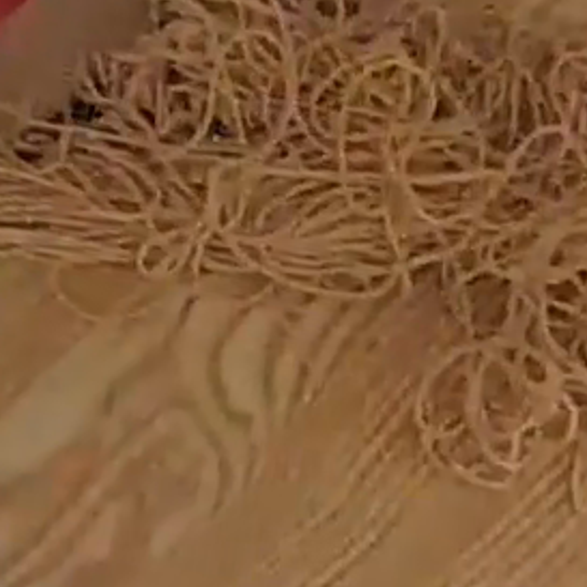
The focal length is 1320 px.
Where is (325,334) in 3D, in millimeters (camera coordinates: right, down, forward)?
(11, 15, 474)

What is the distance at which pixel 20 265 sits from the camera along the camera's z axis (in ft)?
1.551

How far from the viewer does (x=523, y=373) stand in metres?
0.463

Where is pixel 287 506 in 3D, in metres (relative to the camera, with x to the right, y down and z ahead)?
(-0.002, 0.073, 0.454)

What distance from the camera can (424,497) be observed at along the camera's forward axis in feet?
1.494

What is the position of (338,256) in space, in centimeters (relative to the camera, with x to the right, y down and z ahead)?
(1.6, -1.3, 47.4)

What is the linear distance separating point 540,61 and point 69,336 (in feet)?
0.685

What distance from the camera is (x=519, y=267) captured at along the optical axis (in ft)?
1.539

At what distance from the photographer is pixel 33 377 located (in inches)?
18.18

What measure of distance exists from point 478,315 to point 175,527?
13.1cm

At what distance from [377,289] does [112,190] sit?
10.2 cm

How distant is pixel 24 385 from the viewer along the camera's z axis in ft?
1.511

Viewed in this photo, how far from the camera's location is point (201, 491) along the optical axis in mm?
451

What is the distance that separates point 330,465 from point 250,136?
12.1cm

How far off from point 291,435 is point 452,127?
0.126 metres

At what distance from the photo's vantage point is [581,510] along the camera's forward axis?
45.6 cm

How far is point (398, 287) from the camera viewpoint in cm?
47.6
